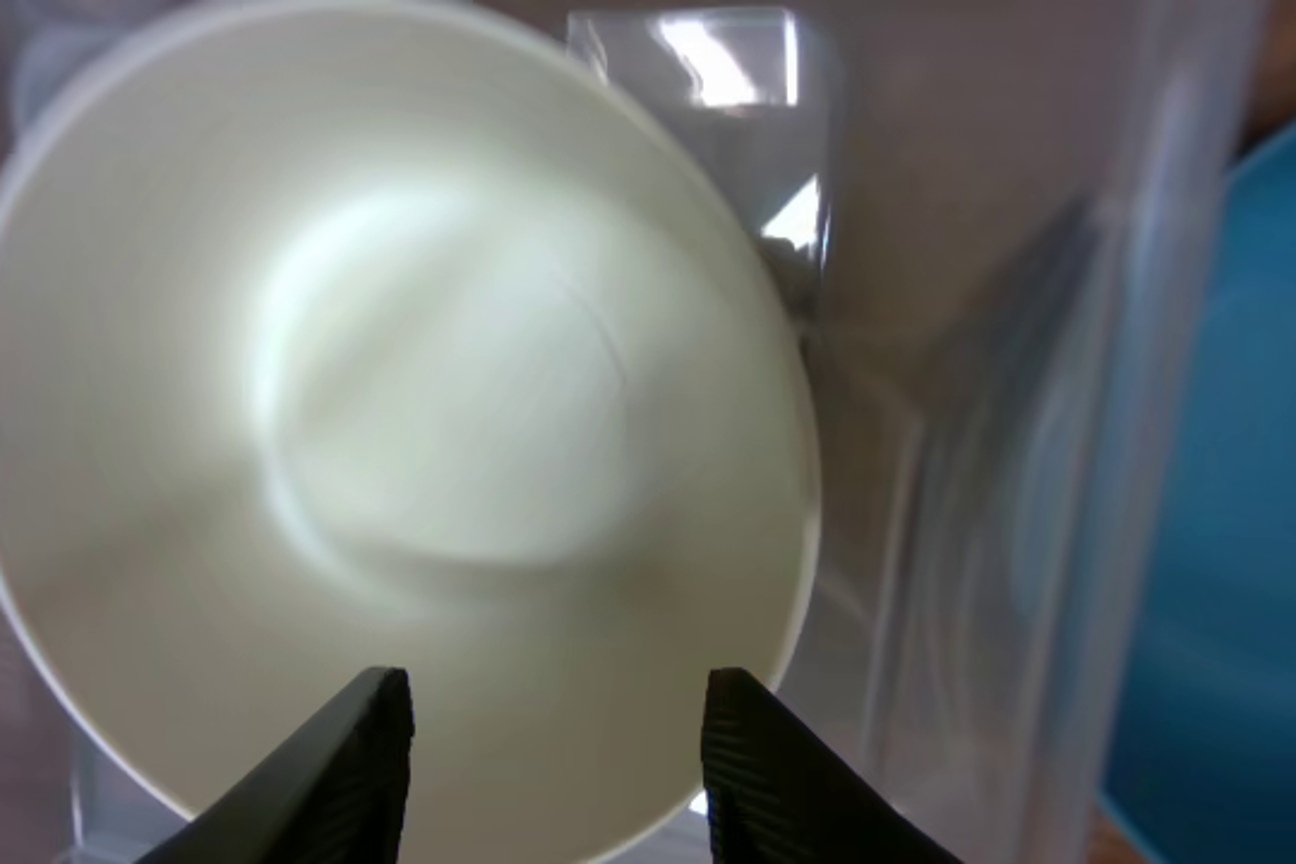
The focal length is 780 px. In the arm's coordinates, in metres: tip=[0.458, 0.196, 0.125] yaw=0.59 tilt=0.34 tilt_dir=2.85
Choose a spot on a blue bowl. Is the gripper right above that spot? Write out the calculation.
Blue bowl: at (1213, 759)
Where the gripper would land: (626, 523)
Error right in the picture ≈ 0.144 m
Error up in the picture ≈ -0.064 m
Picture right, in the arm's axes = (cos(yaw), sin(yaw)) = (cos(0.59), sin(0.59)) = (0.831, 0.556)
Picture up, in the arm's axes = (-sin(yaw), cos(yaw)) = (-0.556, 0.831)
Move = error right × picture right + error up × picture up = 0.144 × (0.831, 0.556) + (-0.064) × (-0.556, 0.831) = (0.155, 0.027) m
Goal = tip + move = (0.458, 0.196) + (0.155, 0.027) = (0.613, 0.223) m
Length of the move = √(0.155² + 0.027²) = 0.157 m
Lined up (within 0.02 m)? 0.157 ≥ 0.02, so no
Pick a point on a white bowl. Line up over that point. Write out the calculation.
White bowl: at (382, 399)
Where the gripper would land: (626, 523)
Error right in the picture ≈ -0.060 m
Error up in the picture ≈ 0.024 m
Picture right, in the arm's axes = (cos(yaw), sin(yaw)) = (cos(0.59), sin(0.59)) = (0.831, 0.556)
Picture up, in the arm's axes = (-sin(yaw), cos(yaw)) = (-0.556, 0.831)
Move = error right × picture right + error up × picture up = -0.060 × (0.831, 0.556) + 0.024 × (-0.556, 0.831) = (-0.063, -0.013) m
Goal = tip + move = (0.458, 0.196) + (-0.063, -0.013) = (0.395, 0.183) m
Length of the move = √((-0.063)² + (-0.013)²) = 0.064 m
Lined up already (within 0.02 m)? 0.064 ≥ 0.02, so no
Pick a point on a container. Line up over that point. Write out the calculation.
Container: at (1021, 147)
Where the gripper would land: (626, 523)
Error right in the picture ≈ 0.086 m
Error up in the picture ≈ 0.086 m
Picture right, in the arm's axes = (cos(yaw), sin(yaw)) = (cos(0.59), sin(0.59)) = (0.831, 0.556)
Picture up, in the arm's axes = (-sin(yaw), cos(yaw)) = (-0.556, 0.831)
Move = error right × picture right + error up × picture up = 0.086 × (0.831, 0.556) + 0.086 × (-0.556, 0.831) = (0.024, 0.119) m
Goal = tip + move = (0.458, 0.196) + (0.024, 0.119) = (0.482, 0.315) m
Length of the move = √(0.024² + 0.119²) = 0.121 m
Lined up already (within 0.02 m)? 0.121 ≥ 0.02, so no
